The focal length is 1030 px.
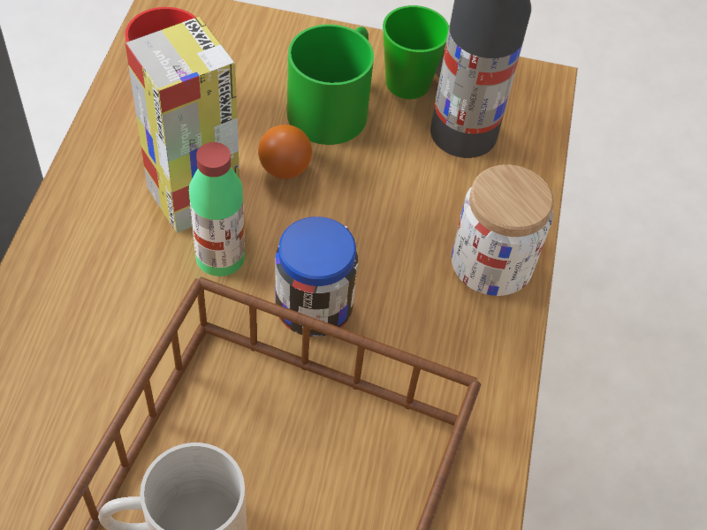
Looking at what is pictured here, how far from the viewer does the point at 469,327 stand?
1014mm

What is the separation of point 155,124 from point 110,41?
1.194m

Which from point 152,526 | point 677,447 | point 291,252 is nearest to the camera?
point 152,526

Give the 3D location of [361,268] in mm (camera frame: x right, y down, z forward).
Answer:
(9, 3, 1046)

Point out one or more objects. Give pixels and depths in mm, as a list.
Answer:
- mug [186, 493]: 891 mm
- box [181, 109]: 919 mm
- ball [285, 151]: 1061 mm
- cup [417, 34]: 1176 mm

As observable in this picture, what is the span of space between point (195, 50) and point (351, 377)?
0.329 metres

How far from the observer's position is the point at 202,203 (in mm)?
938

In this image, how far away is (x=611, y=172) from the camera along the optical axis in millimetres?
1944

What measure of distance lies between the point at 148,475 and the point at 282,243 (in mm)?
243

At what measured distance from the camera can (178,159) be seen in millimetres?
969

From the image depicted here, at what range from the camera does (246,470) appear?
0.913 meters

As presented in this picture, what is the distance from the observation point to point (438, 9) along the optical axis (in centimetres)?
217.4

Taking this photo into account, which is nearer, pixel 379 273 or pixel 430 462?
pixel 430 462

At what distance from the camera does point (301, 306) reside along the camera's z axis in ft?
3.110

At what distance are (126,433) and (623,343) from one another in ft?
3.403

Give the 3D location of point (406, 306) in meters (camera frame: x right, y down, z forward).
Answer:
(0.052, 0.042, 1.022)

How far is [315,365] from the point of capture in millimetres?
965

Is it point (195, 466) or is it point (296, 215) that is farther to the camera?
point (296, 215)
